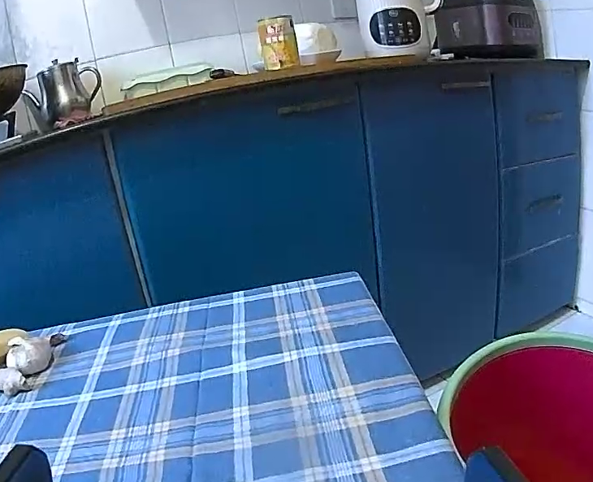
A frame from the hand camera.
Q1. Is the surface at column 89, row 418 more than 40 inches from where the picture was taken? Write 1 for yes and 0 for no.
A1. 0

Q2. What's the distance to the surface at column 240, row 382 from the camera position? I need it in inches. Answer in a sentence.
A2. It's about 16.8 inches away.

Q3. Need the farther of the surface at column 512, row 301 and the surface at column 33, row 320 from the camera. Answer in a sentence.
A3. I'd go with the surface at column 512, row 301.

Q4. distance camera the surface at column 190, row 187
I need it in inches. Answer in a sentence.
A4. It's about 32.3 inches away.

